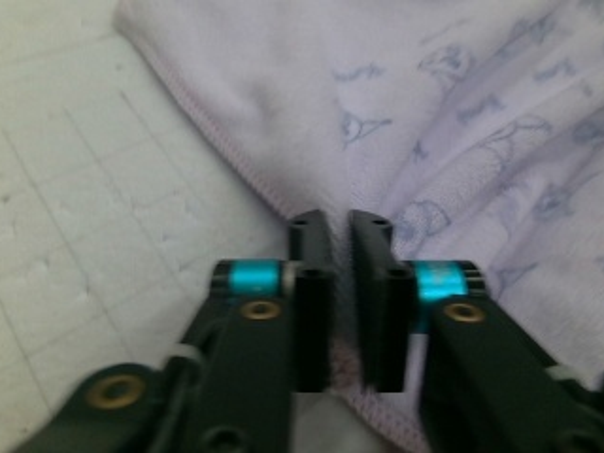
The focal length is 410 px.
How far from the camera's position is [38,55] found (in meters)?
0.149

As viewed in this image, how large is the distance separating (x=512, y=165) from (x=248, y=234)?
96 mm

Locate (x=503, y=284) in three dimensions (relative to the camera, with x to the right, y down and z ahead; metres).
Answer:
(0.058, 0.017, 0.118)

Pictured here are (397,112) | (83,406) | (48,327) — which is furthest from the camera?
(397,112)

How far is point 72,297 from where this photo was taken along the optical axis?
0.107 meters

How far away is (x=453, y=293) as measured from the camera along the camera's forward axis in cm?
7.9

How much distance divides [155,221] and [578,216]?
14.0 cm

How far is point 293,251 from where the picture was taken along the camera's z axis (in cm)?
9.3

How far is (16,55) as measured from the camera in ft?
0.484

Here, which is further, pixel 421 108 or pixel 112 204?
pixel 421 108

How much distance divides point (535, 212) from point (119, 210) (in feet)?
0.448

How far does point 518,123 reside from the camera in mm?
161

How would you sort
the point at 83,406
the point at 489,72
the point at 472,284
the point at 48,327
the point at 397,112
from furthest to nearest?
the point at 489,72, the point at 397,112, the point at 48,327, the point at 472,284, the point at 83,406

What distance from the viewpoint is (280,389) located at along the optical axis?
0.053 m

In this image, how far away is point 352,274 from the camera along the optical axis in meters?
0.098

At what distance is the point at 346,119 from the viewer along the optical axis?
5.55 inches

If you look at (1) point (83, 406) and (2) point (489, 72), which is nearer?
(1) point (83, 406)

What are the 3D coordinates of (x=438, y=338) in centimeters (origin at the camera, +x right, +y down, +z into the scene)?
(2.2, 1.8, 6.6)

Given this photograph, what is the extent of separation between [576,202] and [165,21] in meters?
0.168

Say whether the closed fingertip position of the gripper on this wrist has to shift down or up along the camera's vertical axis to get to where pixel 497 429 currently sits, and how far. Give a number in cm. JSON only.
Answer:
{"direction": "down", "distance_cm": 1.7}

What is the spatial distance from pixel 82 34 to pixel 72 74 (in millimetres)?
23

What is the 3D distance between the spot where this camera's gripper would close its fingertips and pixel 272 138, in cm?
3.9

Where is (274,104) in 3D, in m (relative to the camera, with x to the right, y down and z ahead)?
(-0.009, -0.039, 0.131)

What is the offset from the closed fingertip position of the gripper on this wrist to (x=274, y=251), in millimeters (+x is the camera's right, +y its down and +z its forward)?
(-16, 0, 4)

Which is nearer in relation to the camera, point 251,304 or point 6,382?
point 251,304

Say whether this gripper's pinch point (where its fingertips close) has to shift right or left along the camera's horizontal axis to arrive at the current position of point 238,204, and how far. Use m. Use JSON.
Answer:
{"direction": "left", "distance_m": 0.028}
